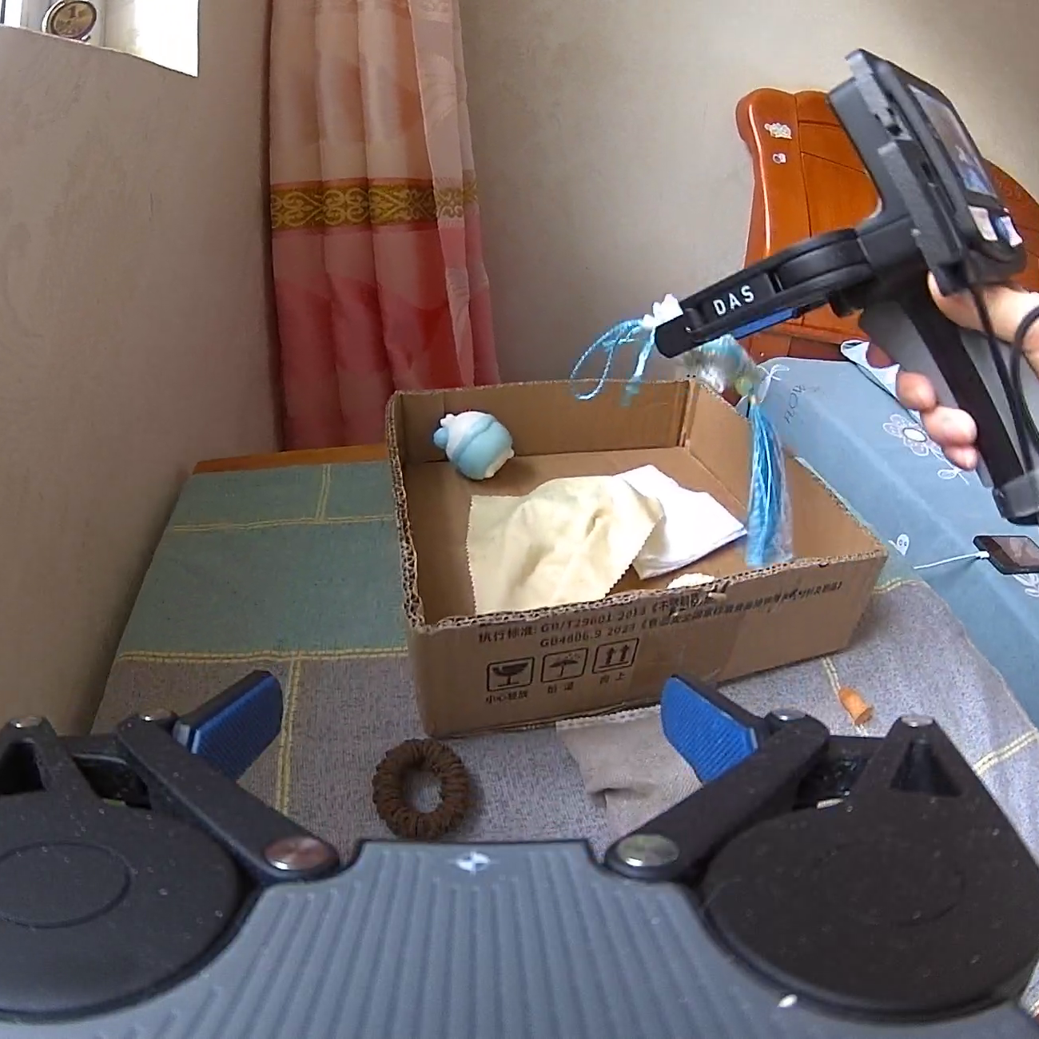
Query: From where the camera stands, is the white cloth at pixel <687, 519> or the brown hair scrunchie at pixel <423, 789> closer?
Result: brown hair scrunchie
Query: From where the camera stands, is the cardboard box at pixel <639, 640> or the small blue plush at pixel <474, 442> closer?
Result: cardboard box
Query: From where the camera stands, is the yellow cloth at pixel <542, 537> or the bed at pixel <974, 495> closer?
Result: yellow cloth
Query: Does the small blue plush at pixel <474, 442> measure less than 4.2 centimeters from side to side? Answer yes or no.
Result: No.
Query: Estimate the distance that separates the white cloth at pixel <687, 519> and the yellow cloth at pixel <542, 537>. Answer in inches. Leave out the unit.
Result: 3.9
